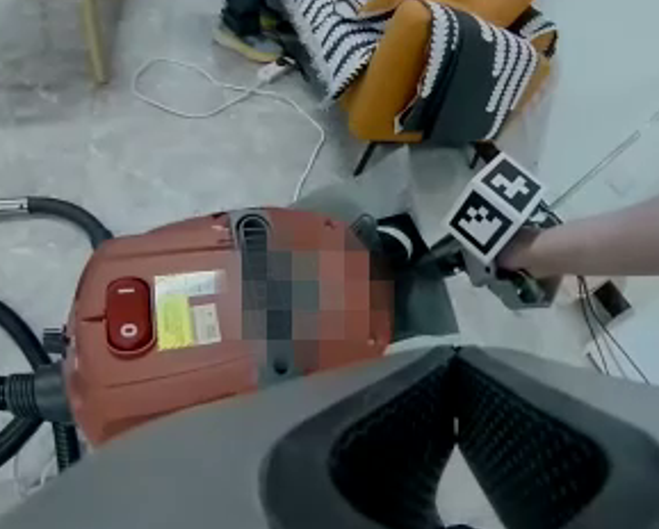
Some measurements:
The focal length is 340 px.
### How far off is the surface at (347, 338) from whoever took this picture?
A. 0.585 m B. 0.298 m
B

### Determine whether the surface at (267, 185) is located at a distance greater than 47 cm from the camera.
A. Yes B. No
A

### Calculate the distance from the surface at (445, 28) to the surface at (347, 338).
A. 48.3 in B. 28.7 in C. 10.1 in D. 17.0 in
B

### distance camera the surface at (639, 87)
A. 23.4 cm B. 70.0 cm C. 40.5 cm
B

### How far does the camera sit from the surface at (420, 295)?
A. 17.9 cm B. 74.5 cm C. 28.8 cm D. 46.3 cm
D

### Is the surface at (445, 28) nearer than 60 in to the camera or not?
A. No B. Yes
B

